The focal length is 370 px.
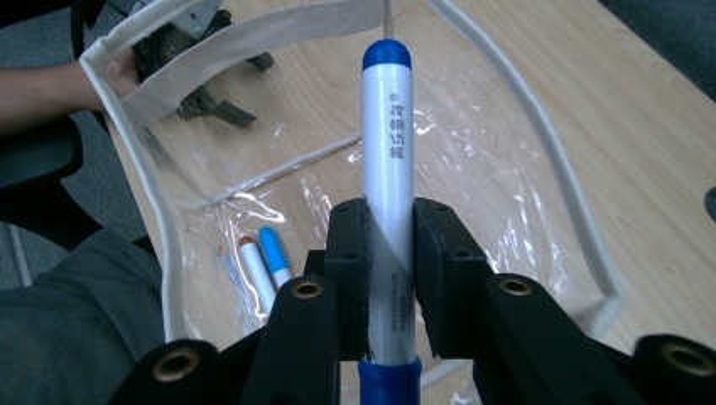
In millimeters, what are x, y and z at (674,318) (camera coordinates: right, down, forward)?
(285, 104, 327)

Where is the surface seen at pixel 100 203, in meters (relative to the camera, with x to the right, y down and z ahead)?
(-0.773, 0.003, 1.097)

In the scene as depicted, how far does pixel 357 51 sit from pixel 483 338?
42.7cm

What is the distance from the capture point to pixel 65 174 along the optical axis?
40.1 centimetres

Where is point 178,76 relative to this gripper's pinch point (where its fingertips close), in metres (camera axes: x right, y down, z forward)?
(-0.124, -0.087, 0.122)

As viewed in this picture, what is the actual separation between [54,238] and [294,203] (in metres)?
0.402

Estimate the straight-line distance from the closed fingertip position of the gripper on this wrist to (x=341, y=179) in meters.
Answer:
0.273

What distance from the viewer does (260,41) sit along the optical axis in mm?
262

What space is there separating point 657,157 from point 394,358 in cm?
43.0

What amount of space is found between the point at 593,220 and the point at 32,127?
0.592 m

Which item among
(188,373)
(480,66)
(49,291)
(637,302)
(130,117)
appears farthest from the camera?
(480,66)

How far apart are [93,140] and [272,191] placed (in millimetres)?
1118

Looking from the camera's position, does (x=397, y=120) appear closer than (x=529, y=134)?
Yes

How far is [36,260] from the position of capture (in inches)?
39.44

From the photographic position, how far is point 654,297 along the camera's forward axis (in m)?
0.334

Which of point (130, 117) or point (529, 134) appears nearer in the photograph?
point (130, 117)

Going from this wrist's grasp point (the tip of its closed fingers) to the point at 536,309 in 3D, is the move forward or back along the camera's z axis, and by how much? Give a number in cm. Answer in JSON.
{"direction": "back", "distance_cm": 4.9}

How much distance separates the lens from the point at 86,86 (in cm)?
37.7

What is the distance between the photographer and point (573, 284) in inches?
13.38

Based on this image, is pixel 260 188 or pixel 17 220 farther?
pixel 17 220

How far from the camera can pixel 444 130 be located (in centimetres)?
40.3

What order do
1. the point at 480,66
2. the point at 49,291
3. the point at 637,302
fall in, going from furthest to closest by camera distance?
the point at 480,66, the point at 49,291, the point at 637,302

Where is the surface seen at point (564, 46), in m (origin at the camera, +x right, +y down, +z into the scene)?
(0.251, -0.189, 0.441)

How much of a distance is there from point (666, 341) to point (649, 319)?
0.354 meters

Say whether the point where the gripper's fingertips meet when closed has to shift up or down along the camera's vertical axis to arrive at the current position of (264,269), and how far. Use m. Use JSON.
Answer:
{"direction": "down", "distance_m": 0.055}

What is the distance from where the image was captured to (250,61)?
0.427 m

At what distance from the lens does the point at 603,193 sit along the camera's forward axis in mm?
372
